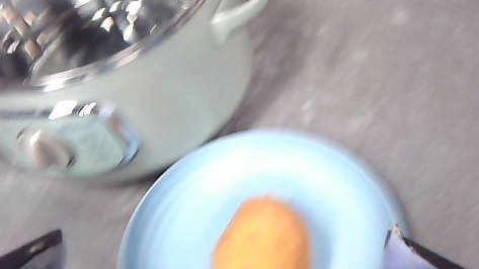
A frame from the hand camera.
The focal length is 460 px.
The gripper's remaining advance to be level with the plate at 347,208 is 7.4 inches.
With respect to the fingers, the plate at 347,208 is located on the right.
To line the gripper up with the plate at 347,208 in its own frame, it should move 3.6 inches right and 3.5 inches down.
